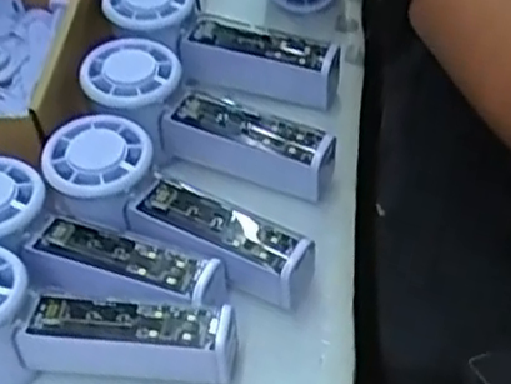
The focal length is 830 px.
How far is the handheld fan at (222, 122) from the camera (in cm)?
49.3
